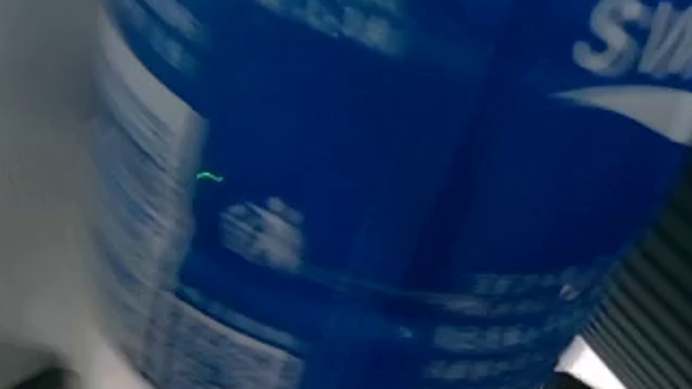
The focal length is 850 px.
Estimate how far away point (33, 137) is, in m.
0.112
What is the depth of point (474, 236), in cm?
7.9
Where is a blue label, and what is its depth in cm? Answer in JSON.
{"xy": [321, 219], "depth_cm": 7.8}
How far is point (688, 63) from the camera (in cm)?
7.3
